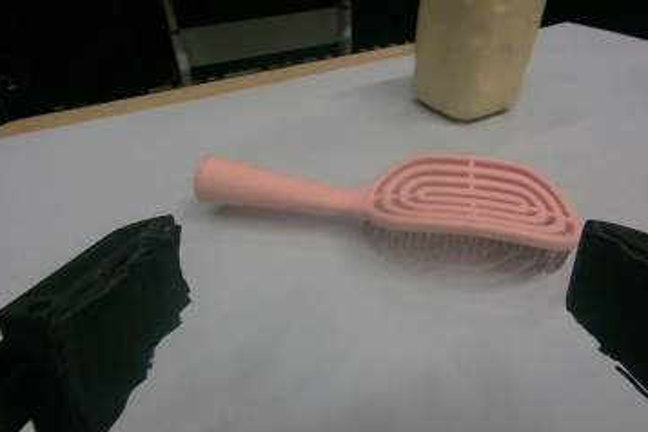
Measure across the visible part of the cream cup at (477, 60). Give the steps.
Actual size: about 9.7 cm
Opposite edges: (416, 60), (529, 60)
Apparent size = 529 - 416 = 113 px
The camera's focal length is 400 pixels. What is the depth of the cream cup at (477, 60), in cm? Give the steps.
Depth = focal length * actual size / apparent size = 400 * 9.7 / 113 = 34.3 cm
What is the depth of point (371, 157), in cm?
31.7
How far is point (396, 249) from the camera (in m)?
0.23
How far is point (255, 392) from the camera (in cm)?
16.8
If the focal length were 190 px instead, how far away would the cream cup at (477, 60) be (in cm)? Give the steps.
Depth = focal length * actual size / apparent size = 190 * 9.7 / 113 = 16.3 cm
